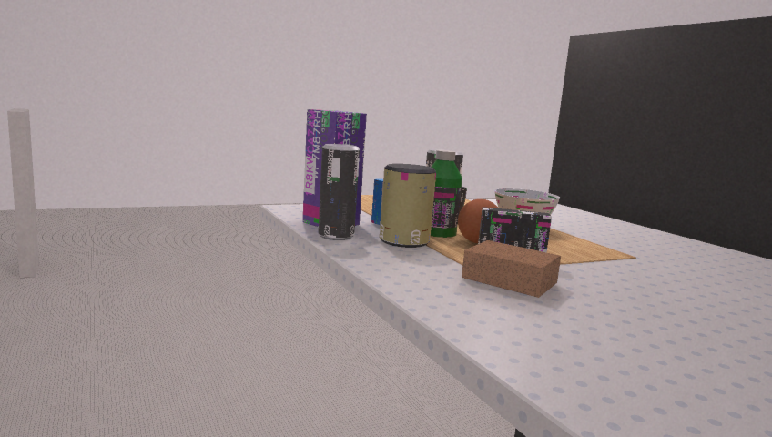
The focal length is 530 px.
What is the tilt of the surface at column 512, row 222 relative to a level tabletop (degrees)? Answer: 90°.
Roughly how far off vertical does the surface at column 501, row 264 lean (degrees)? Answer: 0°.
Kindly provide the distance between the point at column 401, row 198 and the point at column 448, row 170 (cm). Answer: 11.6 cm.
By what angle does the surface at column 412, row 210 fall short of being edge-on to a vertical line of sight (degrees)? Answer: 0°.
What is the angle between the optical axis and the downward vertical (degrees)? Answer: 78°.
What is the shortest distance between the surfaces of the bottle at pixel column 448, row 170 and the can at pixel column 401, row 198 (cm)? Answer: 2.4 cm.
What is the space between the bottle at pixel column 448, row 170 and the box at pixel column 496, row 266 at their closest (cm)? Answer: 14.4 cm.
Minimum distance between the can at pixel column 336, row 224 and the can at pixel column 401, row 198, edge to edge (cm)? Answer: 3.7 cm.
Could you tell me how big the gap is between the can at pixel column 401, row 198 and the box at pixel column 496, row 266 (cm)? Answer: 10.2 cm.
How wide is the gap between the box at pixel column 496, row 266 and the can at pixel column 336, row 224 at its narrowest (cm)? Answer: 19.9 cm.
